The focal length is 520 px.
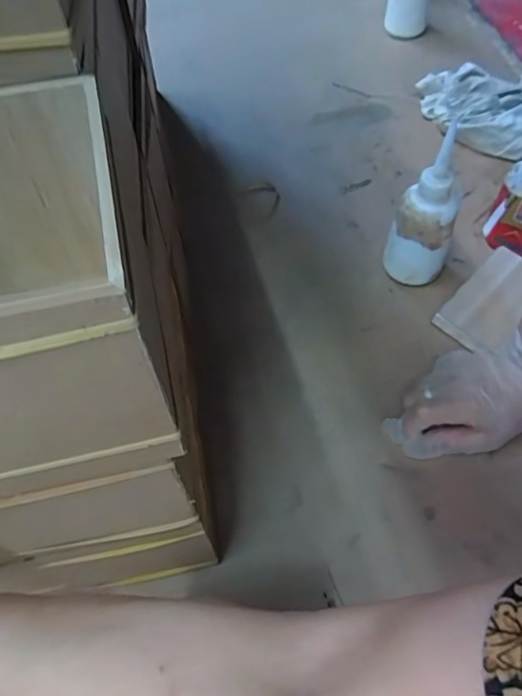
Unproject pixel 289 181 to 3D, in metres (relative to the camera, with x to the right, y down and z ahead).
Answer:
(0.037, -0.209, 0.673)

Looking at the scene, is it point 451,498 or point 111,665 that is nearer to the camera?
point 111,665

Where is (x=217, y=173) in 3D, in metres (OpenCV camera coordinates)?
(-0.055, -0.221, 0.682)

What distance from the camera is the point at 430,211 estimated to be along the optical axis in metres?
0.488

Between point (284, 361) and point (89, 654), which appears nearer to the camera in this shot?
point (89, 654)

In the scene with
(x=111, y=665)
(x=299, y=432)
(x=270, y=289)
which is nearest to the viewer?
(x=111, y=665)

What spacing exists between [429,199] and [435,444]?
0.734ft

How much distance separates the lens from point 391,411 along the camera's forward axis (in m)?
0.489

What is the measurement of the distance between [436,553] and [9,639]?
0.314 metres

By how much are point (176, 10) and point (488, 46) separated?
0.503 m

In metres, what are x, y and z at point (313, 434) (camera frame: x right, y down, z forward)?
(0.050, 0.083, 0.483)

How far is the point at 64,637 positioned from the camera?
0.197 m

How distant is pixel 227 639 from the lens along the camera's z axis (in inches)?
7.37

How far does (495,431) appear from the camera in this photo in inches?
17.01

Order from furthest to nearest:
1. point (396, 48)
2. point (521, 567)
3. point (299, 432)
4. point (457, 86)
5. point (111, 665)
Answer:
point (396, 48) → point (457, 86) → point (299, 432) → point (521, 567) → point (111, 665)

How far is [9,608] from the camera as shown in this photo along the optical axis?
22.1cm

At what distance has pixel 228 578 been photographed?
15.47 inches

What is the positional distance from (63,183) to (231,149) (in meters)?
0.526

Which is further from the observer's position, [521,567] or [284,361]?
[284,361]

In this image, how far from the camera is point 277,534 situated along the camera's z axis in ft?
1.379

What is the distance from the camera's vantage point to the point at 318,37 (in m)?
0.885

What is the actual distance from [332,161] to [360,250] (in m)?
0.162

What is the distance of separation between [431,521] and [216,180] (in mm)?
480
